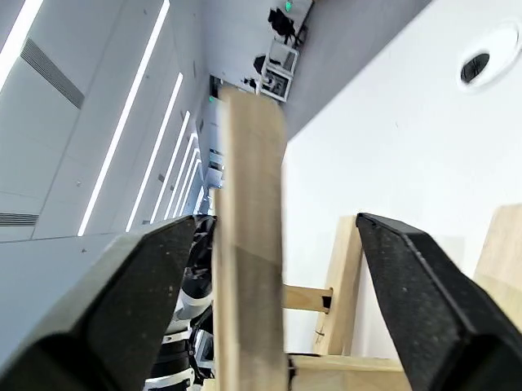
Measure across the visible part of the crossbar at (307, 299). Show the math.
Physical size ≈ 2.6 cm
Opposite edges: (307, 310), (308, 288)
Size in pixels = √((308 - 307)² + (310 - 288)²) = 22 px
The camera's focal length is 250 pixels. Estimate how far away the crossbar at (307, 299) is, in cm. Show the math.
Depth = focal length × physical size / size in pixels = 250 × 2.6 / 22 = 29.5 cm
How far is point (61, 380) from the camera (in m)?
0.040
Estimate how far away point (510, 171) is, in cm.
17.8
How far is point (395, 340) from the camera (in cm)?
7.3
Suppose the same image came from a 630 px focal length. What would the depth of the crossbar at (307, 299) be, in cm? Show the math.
Depth = focal length × physical size / size in pixels = 630 × 2.6 / 22 = 74.5 cm
